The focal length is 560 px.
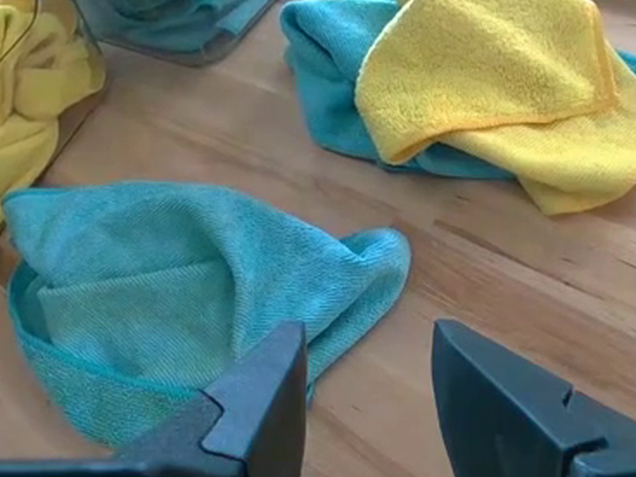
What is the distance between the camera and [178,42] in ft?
1.51

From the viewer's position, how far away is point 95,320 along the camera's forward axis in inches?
12.53

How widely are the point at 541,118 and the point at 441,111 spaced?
0.06 m

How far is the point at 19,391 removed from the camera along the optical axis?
0.33m

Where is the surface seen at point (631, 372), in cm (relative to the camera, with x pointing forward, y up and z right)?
(25.6, -6.2, 14.6)

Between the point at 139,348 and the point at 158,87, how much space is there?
23.7 centimetres

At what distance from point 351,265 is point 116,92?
295 mm

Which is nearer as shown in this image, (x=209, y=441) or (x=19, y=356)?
(x=209, y=441)

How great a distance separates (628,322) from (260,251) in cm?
19.2

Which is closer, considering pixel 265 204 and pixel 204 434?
pixel 204 434

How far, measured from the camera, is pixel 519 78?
0.31m

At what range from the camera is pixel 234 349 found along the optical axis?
0.29 metres

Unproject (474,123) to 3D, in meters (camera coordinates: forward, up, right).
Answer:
(0.305, 0.063, 0.085)

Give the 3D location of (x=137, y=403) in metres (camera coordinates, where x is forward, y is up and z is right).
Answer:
(0.290, -0.086, -0.094)

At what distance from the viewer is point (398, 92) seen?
32.0 centimetres

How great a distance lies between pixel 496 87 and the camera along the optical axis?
313 millimetres

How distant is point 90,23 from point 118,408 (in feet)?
1.19

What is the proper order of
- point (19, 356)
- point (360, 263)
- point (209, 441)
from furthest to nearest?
point (19, 356), point (360, 263), point (209, 441)

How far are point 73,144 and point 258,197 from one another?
7.02 inches

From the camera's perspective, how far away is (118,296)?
320 mm

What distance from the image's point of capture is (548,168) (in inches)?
11.47

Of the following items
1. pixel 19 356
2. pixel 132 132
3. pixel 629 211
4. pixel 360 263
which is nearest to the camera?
pixel 360 263

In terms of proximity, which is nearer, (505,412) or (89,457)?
(505,412)
